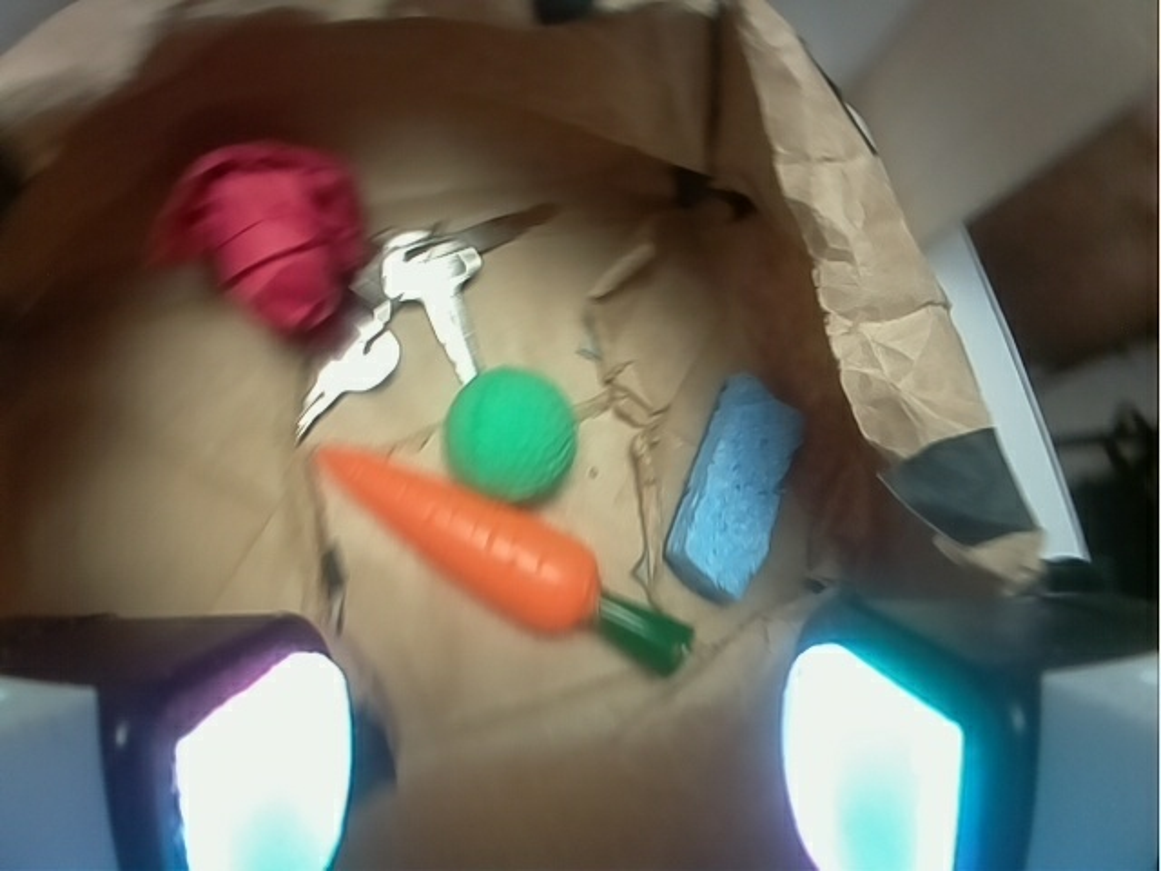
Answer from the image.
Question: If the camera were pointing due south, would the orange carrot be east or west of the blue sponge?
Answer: East.

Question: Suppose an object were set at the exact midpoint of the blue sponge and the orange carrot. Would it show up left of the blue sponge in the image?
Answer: Yes.

